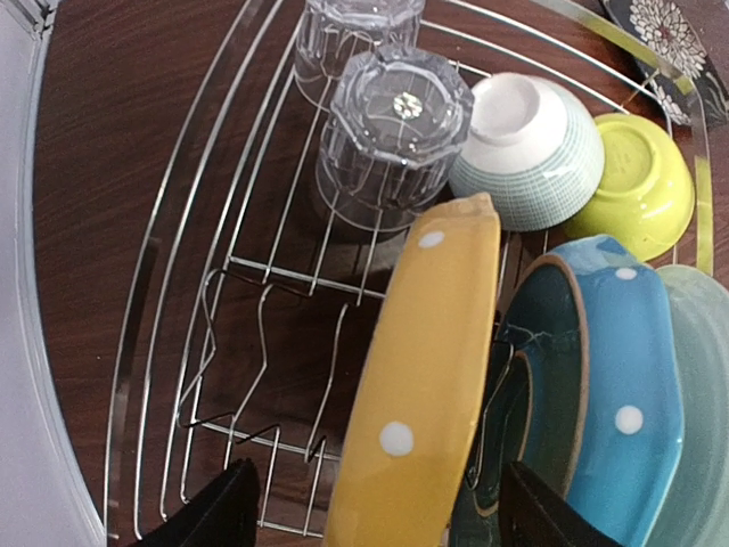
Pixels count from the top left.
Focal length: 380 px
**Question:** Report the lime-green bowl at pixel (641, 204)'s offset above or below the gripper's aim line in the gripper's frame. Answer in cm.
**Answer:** 5.2 cm up

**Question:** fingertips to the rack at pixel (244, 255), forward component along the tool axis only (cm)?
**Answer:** 17.9 cm

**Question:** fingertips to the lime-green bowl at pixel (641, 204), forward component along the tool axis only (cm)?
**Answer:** 13.6 cm

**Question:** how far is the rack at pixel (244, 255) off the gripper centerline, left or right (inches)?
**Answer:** 3.7 in to the left

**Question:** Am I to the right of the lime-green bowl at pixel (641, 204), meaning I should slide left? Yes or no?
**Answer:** No

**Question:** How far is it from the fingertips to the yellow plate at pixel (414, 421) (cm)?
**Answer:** 3.2 cm

